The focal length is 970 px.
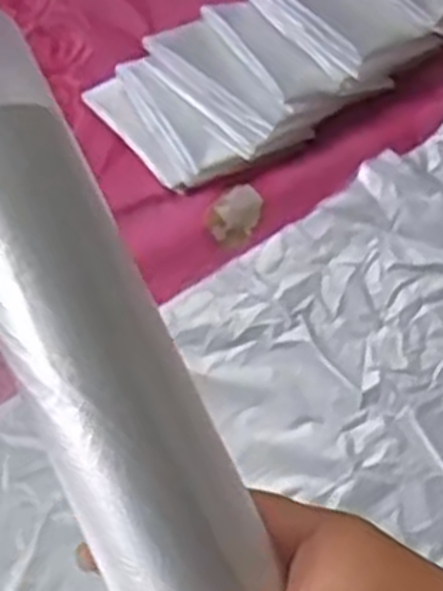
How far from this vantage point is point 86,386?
0.231m

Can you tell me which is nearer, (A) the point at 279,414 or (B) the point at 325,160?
(A) the point at 279,414

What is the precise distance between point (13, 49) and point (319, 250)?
188 mm

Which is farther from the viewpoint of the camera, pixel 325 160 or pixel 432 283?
pixel 325 160

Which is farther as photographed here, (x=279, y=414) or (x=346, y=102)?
(x=346, y=102)

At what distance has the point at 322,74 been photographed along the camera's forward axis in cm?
46.8

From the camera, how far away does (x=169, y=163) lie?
1.500ft

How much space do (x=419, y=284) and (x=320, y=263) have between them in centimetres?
4.4

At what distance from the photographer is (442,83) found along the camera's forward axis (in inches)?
18.47

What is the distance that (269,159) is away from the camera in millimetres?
459

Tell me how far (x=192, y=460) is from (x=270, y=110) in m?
0.254

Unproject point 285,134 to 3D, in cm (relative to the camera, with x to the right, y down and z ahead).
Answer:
(2.9, -7.2, 45.3)

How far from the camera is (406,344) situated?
0.390 m

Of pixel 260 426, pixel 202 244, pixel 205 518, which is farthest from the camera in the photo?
pixel 202 244

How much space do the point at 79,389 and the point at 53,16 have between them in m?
0.351

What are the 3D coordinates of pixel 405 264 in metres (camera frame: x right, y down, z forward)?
(0.078, -0.013, 0.411)

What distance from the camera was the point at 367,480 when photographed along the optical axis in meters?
0.358

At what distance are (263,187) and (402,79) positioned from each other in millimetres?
93

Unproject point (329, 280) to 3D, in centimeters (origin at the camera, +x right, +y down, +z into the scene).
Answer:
(4.6, -0.6, 41.4)

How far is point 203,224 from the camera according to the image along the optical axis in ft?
1.435

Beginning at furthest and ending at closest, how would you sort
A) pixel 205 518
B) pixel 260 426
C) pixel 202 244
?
1. pixel 202 244
2. pixel 260 426
3. pixel 205 518

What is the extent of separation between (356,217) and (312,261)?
0.028 metres

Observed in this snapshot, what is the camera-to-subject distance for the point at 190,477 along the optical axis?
229 millimetres
